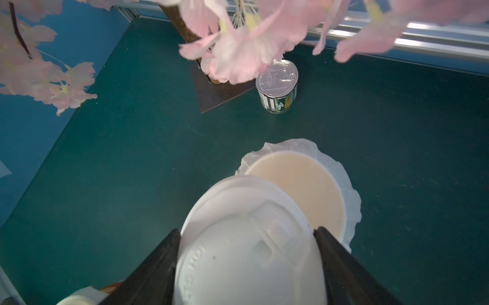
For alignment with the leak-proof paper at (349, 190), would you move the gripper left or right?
right
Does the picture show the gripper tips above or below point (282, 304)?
above
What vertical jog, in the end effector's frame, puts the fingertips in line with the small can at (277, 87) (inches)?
up by 1.5
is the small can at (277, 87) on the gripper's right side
yes
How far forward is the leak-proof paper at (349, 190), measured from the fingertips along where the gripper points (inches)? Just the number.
2.0
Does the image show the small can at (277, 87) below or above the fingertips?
above
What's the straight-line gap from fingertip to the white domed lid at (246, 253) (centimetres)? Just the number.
2.6
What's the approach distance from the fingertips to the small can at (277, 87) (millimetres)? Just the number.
258
